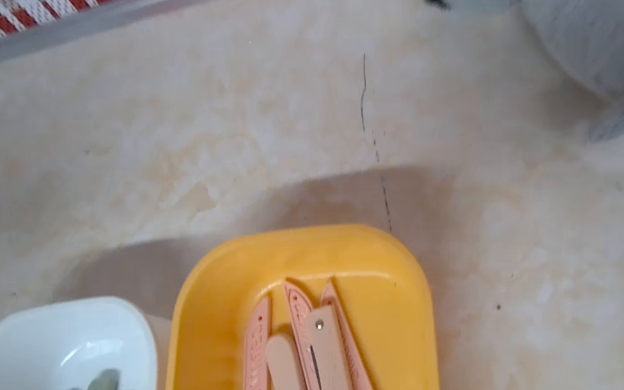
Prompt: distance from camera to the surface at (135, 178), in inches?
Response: Roughly 16.5 in.

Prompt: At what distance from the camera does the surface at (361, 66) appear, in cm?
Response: The surface at (361, 66) sits about 36.8 cm away.

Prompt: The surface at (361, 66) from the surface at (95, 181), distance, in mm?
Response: 271 mm

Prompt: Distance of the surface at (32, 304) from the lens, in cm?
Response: Close to 41.6 cm.

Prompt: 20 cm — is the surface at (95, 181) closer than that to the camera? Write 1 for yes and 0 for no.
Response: 0

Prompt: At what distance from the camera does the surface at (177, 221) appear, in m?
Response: About 0.387 m.

